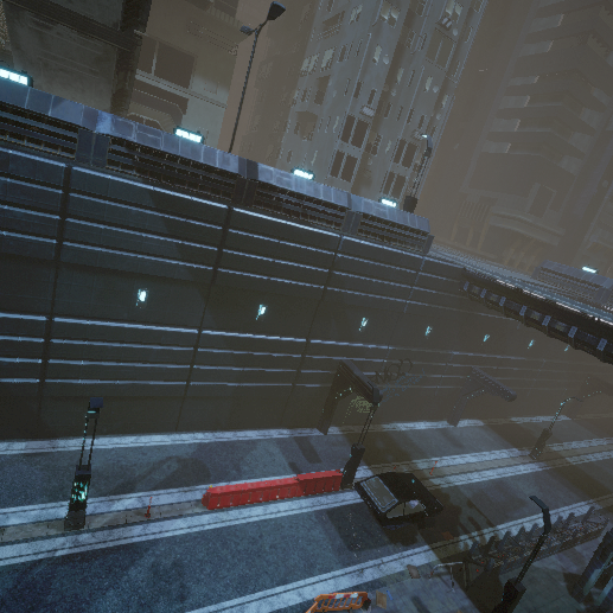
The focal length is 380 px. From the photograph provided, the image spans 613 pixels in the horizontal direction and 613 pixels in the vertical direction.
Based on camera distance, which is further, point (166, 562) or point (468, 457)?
point (468, 457)

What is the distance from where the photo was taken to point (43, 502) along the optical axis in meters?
14.4

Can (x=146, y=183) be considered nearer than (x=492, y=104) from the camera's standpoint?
Yes

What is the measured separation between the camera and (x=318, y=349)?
2164 cm

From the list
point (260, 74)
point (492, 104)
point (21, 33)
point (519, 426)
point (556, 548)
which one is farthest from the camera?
point (492, 104)

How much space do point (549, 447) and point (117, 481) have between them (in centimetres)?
3172

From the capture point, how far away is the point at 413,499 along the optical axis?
16.9m

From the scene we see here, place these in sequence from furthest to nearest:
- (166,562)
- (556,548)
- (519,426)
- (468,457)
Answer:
(519,426) > (468,457) > (556,548) > (166,562)

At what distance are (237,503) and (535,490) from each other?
64.7 feet

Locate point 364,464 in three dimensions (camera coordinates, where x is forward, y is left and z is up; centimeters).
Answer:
(2206, -336, -902)

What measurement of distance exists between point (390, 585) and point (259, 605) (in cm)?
550

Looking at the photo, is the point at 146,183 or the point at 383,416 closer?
the point at 146,183

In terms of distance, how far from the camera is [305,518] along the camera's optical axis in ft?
56.4

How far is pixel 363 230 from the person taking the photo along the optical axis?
20548 mm

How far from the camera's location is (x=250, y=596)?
13.4m

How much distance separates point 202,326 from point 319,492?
9.94m

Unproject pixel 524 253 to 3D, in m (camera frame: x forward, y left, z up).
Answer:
(49.64, -28.72, 7.12)

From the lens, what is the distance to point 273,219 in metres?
17.5

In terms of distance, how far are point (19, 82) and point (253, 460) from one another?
61.5ft

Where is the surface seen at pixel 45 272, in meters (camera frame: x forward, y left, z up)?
(14.61, 10.04, 1.36)

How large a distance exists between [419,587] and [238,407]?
11495 mm

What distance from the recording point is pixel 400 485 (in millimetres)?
17406

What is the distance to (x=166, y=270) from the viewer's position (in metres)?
16.3
